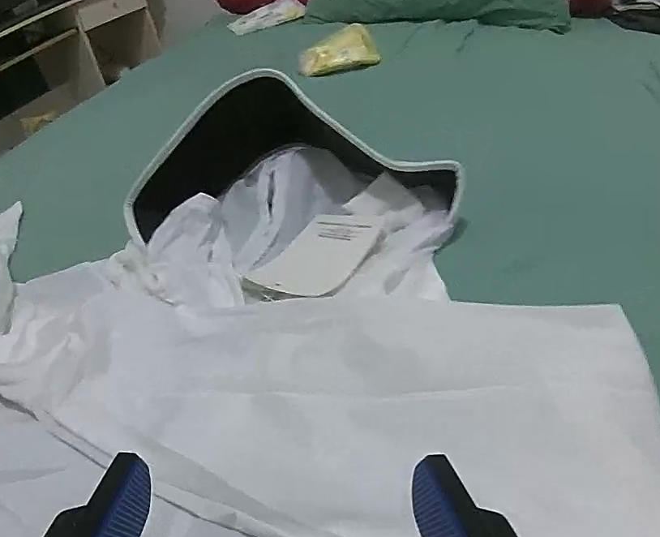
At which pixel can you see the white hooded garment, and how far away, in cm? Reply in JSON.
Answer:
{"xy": [327, 401], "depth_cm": 21.9}

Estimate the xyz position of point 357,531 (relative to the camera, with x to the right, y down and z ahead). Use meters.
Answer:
(0.012, 0.098, 0.168)

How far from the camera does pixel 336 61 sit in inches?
26.11

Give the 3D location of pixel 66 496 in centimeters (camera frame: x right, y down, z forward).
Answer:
(-12.7, 10.7, 19.7)

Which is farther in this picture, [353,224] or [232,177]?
[232,177]

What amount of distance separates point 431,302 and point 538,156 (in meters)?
0.218

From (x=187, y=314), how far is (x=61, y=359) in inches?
3.46

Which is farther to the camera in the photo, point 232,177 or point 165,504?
point 232,177

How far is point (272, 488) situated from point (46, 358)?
18.3 centimetres

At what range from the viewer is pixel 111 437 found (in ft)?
0.726

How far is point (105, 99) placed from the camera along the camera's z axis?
0.861 m

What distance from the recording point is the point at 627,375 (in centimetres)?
19.4

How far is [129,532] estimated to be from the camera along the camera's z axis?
3.12 inches

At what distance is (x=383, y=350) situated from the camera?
23.4 cm

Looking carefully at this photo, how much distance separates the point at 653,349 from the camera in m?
0.217

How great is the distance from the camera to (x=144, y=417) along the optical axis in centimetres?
22.8

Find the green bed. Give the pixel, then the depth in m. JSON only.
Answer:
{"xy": [651, 190], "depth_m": 0.330}

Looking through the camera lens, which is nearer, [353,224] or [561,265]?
[561,265]

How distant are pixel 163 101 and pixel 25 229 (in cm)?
34.7
